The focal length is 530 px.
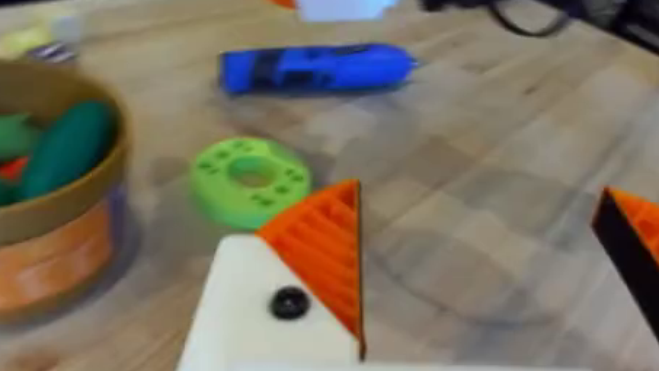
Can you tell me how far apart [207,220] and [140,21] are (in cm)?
31.7

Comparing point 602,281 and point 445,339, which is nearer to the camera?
point 445,339

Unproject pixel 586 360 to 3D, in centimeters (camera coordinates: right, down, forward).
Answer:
(17.3, 11.7, 35.0)

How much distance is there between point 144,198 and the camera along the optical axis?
0.39 m

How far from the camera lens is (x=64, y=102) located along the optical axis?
33.3cm

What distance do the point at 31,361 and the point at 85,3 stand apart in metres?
0.44

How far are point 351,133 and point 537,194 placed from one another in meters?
0.18

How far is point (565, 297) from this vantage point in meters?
0.39

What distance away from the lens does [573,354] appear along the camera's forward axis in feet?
1.16

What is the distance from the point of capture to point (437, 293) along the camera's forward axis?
1.218 ft

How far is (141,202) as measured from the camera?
38.8 cm

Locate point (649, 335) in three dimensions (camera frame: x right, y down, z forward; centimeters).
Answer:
(23.3, 10.9, 37.6)

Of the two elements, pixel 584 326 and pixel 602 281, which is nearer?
pixel 584 326

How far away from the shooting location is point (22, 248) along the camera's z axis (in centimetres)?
25.4

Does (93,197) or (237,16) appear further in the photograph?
(237,16)

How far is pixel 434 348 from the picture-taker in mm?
337

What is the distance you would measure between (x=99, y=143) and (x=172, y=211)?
4.03 inches

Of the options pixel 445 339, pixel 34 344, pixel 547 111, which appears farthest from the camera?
pixel 547 111

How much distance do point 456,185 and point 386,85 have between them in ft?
0.54

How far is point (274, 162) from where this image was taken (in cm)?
42.0

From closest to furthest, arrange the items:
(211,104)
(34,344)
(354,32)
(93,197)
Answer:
(93,197)
(34,344)
(211,104)
(354,32)

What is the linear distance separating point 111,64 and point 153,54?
45mm

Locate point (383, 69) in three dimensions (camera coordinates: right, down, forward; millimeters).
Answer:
(56, -120, 542)
